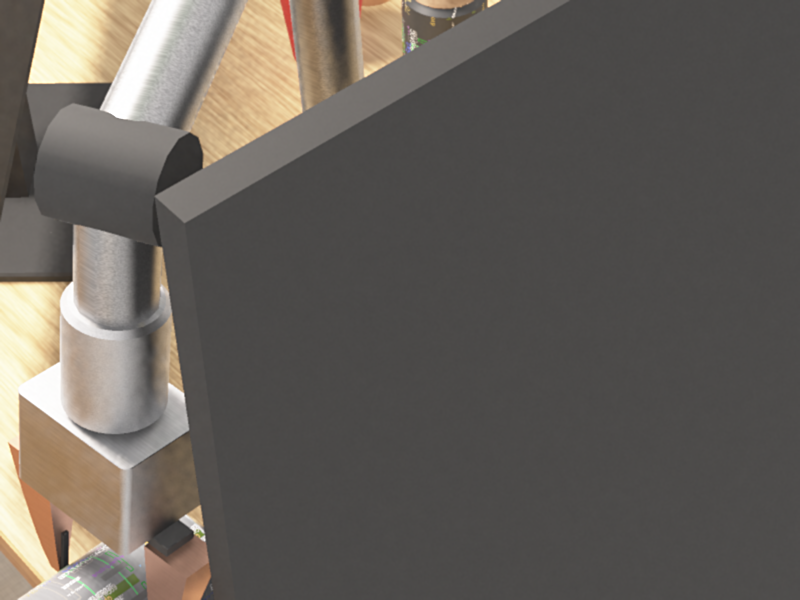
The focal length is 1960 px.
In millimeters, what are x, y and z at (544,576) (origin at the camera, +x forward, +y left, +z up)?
(1174, -87, -166)

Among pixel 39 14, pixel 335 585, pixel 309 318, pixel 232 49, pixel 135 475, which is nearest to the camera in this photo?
pixel 309 318

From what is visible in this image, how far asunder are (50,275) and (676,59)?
663 millimetres

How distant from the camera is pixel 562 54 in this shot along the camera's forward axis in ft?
2.852

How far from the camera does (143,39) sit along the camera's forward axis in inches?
34.70

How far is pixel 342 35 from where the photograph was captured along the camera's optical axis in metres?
1.120

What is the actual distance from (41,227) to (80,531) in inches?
11.23

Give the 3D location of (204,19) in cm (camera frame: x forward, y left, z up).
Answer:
(88.9, 8.9, 12.7)

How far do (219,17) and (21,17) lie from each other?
590 millimetres

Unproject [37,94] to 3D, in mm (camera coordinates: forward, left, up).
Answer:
(1600, 296, 168)

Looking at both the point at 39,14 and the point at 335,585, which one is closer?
the point at 335,585

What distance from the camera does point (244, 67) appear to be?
1.634 meters

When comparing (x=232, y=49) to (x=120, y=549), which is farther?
(x=232, y=49)

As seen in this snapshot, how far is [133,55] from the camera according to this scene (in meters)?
0.877

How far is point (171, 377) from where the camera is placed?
1.403 m

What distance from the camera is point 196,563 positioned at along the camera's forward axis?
955 millimetres

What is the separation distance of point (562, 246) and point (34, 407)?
268 millimetres

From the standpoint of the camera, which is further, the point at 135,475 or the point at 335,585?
the point at 335,585

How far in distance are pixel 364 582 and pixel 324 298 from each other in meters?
0.228

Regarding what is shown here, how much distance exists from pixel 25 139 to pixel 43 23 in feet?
0.676

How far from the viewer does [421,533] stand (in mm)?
1037

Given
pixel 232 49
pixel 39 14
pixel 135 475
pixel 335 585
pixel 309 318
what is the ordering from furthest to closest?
pixel 232 49
pixel 39 14
pixel 335 585
pixel 135 475
pixel 309 318

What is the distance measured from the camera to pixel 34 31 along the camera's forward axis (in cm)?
149.4
